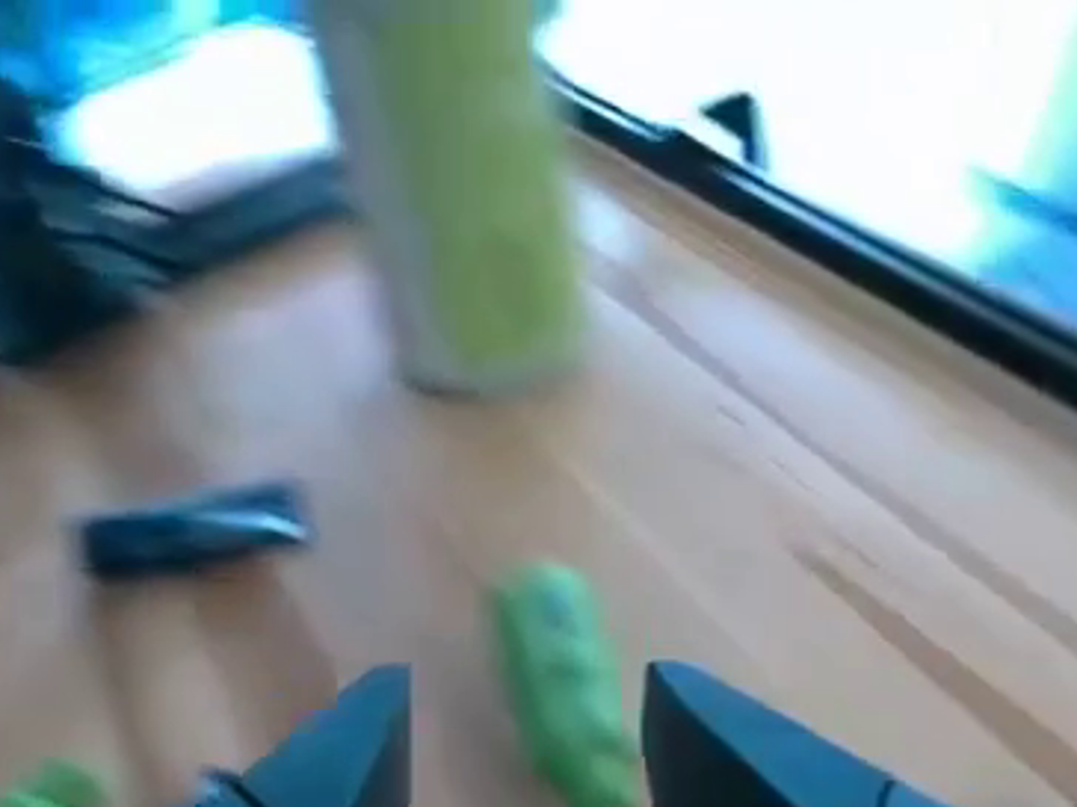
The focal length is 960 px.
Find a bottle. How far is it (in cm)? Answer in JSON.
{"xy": [448, 119], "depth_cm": 37.7}
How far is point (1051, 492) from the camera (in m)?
0.368
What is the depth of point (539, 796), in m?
0.324
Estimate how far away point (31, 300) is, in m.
0.580
